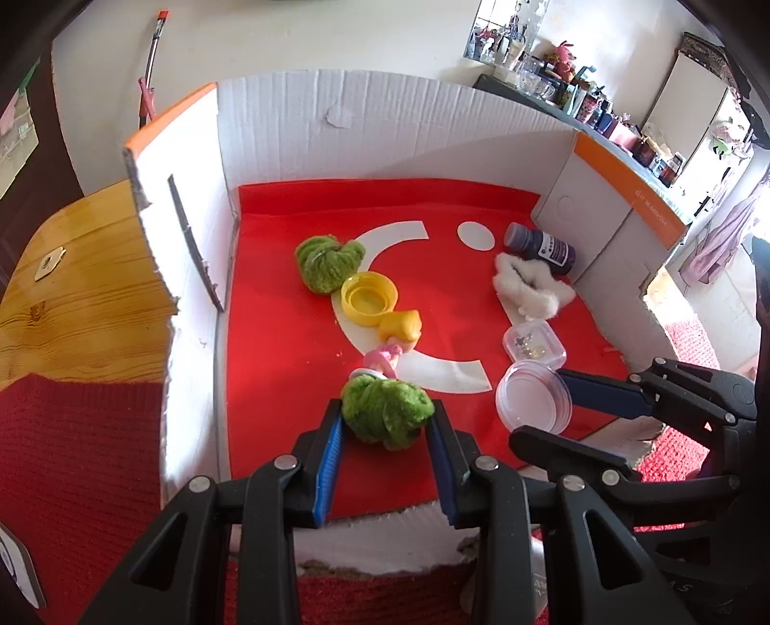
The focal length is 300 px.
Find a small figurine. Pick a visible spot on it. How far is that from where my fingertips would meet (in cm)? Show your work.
Where the fingertips would meet: at (384, 409), depth: about 13.1 cm
Small figurine: at (399, 326), depth: about 14.1 cm
Forward = object depth - fingertip depth = 14.1 - 13.1 = 1.0 cm
Right of the fingertips: about 0.7 cm
Down from the fingertips: about -3.8 cm
Total distance = sqrt(forward^2 + right^2 + down^2) = sqrt(1.0^2 + 0.7^2 + (-3.8)^2) = 4.0 cm
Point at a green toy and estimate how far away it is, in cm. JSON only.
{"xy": [327, 263], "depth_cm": 14.8}
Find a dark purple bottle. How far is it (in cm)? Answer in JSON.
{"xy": [522, 242], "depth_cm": 19.7}
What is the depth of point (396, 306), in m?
0.170
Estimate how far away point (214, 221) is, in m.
0.139
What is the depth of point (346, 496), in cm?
10.9
